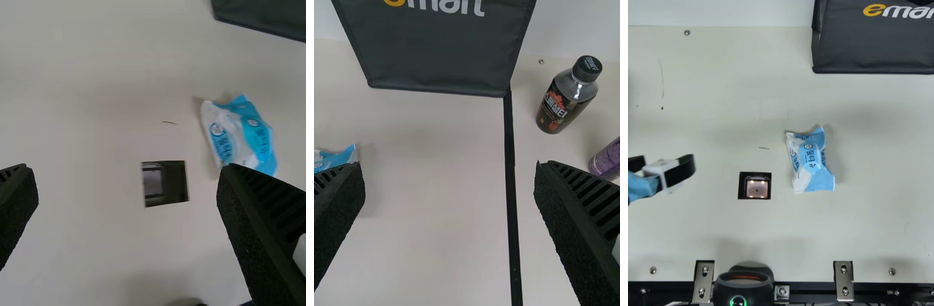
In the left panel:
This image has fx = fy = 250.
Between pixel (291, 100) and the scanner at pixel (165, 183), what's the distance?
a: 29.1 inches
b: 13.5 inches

b: 13.5 inches

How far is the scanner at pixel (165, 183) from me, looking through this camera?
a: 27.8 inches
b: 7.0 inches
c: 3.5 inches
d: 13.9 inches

d: 13.9 inches

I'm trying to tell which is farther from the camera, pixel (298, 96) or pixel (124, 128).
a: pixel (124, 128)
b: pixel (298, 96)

b: pixel (298, 96)

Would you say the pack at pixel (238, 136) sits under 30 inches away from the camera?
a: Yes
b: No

a: Yes

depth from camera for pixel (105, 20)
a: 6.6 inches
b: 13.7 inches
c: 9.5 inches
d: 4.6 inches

b: 13.7 inches

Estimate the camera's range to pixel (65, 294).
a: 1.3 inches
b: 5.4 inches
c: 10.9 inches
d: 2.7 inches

c: 10.9 inches

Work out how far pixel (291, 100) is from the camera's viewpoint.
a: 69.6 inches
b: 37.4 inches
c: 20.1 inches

c: 20.1 inches

